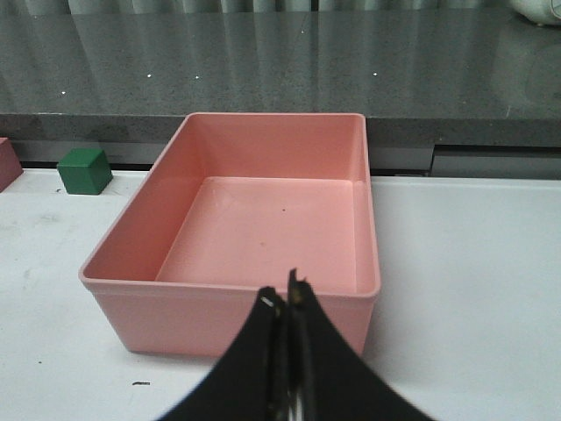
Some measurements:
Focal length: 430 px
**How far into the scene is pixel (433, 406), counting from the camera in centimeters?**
It's 36 centimeters away.

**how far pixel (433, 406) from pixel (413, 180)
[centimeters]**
That's roughly 34 centimeters.

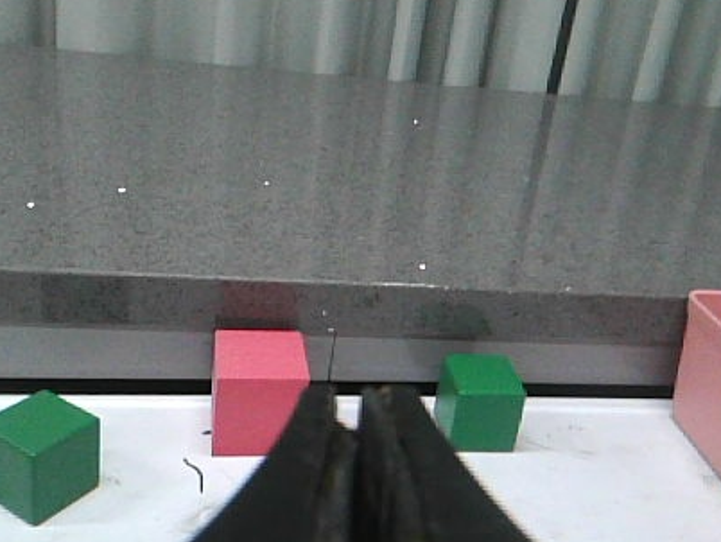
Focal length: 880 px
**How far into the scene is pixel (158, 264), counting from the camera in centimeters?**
It's 61 centimeters away.

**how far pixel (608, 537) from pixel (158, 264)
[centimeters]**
That's roughly 34 centimeters.

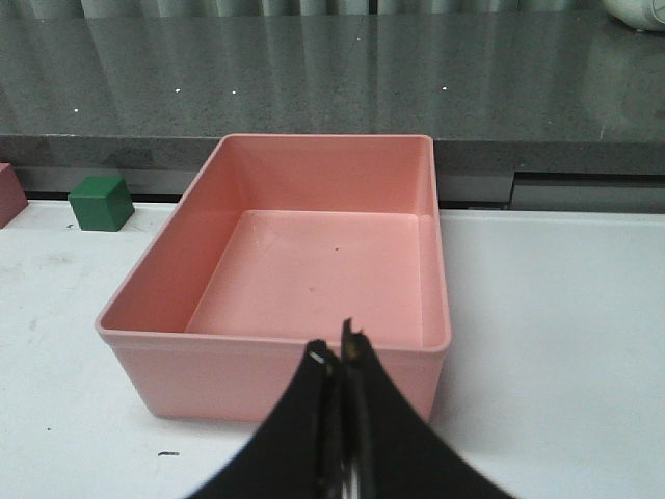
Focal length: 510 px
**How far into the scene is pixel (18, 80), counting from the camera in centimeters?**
It's 81 centimeters away.

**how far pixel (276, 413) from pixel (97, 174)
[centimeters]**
That's roughly 67 centimeters.

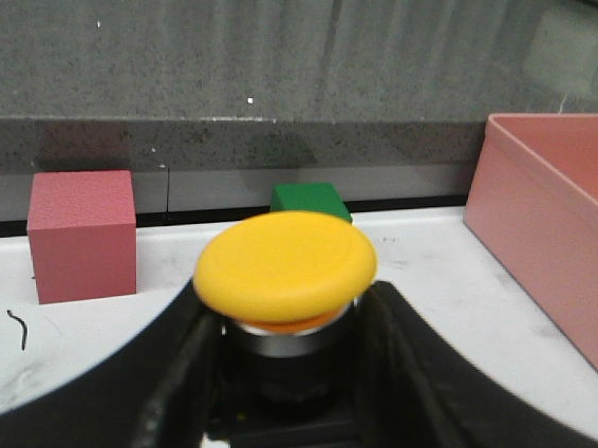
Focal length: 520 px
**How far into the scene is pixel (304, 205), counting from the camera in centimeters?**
It's 38 centimeters away.

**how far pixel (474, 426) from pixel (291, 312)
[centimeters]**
That's roughly 4 centimeters.

